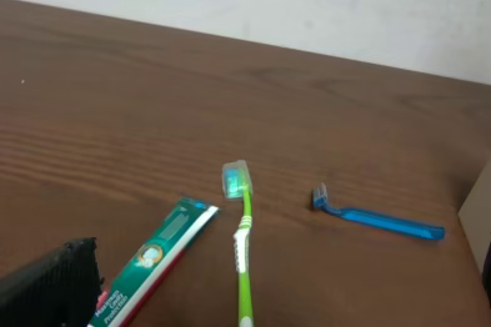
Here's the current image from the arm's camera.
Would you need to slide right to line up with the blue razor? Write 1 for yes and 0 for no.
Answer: 1
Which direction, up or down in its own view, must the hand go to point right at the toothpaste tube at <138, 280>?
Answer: Down
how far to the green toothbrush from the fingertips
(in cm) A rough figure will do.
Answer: 24 cm
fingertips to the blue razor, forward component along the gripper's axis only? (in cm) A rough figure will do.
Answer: 18 cm
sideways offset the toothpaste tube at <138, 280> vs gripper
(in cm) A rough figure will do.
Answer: Left: 9 cm
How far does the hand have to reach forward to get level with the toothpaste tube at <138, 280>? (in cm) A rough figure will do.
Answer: 10 cm
